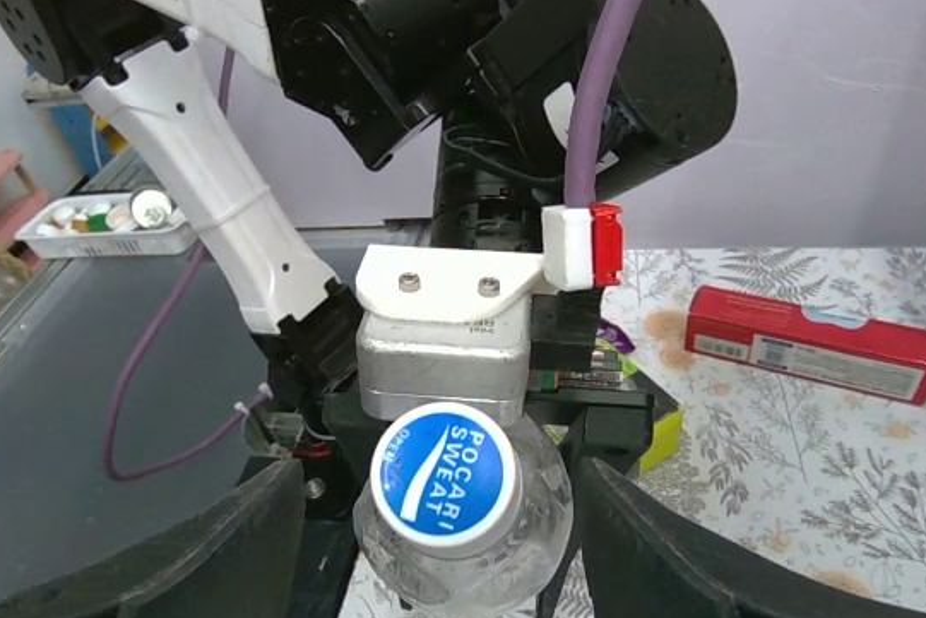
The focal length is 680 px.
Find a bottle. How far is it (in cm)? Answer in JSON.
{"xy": [466, 509], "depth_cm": 12.4}
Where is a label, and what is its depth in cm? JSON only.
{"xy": [781, 355], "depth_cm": 54.9}
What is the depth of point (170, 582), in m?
0.080
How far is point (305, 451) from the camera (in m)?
0.591
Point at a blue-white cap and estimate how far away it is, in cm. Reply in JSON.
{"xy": [442, 475], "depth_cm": 12.7}
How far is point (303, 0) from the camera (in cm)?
23.5
